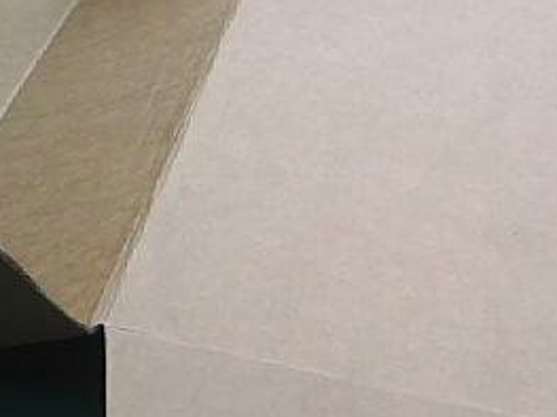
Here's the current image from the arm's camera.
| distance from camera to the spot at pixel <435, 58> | 489 millimetres |
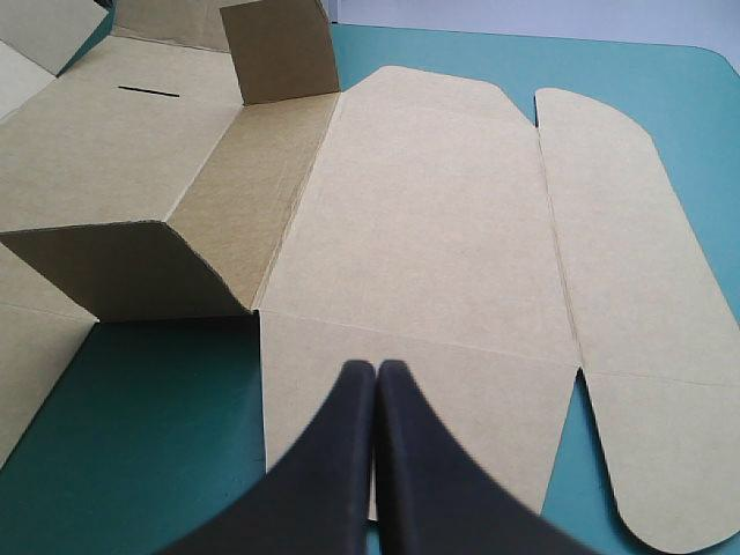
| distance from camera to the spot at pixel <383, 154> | 485 millimetres |
